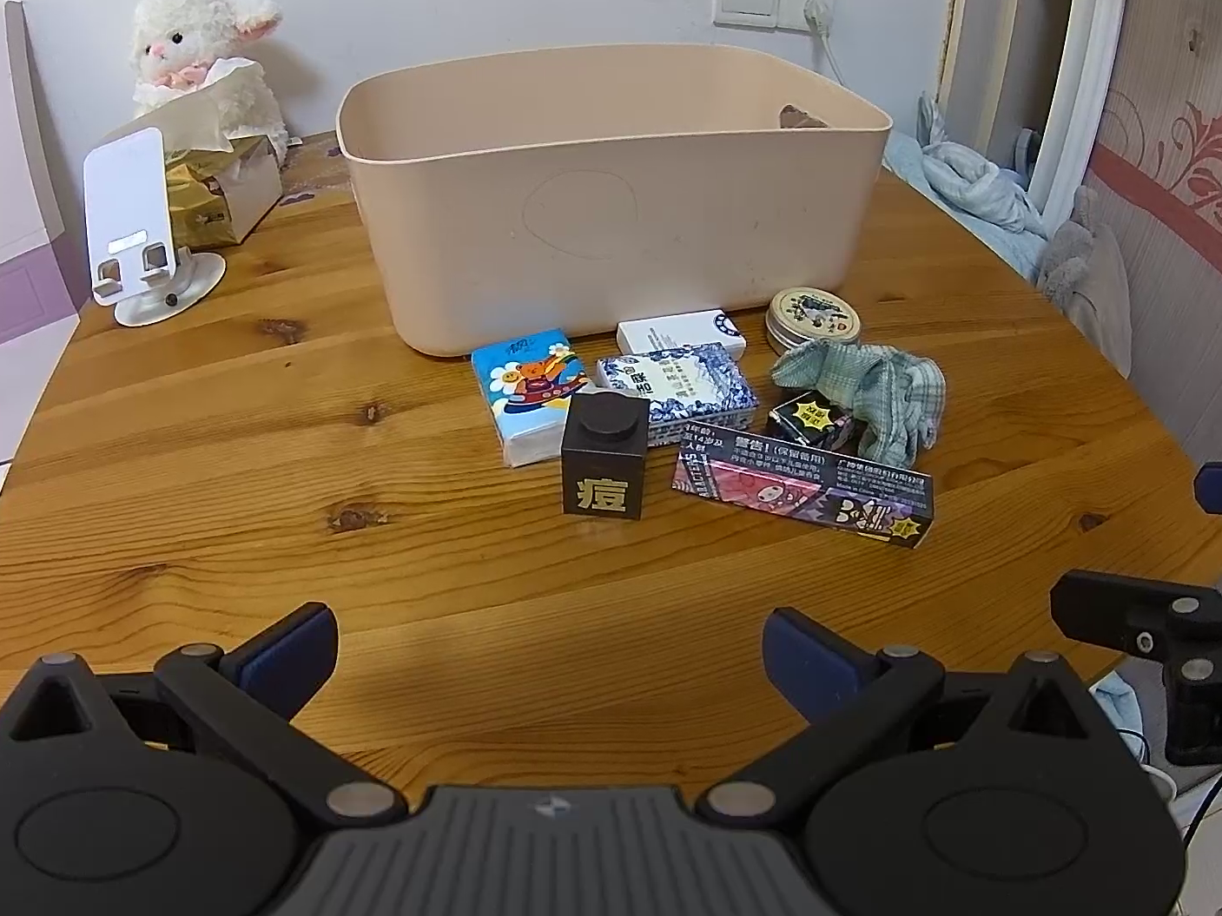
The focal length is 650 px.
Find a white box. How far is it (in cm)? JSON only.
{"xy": [683, 330], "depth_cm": 32.8}
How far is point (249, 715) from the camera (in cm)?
7.5
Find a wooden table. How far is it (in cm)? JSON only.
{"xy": [205, 454], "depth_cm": 30.4}
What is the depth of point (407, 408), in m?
0.319
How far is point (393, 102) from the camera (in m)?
0.382
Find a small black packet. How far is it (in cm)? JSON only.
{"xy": [809, 419], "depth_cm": 27.0}
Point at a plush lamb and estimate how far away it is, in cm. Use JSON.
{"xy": [205, 55], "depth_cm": 45.3}
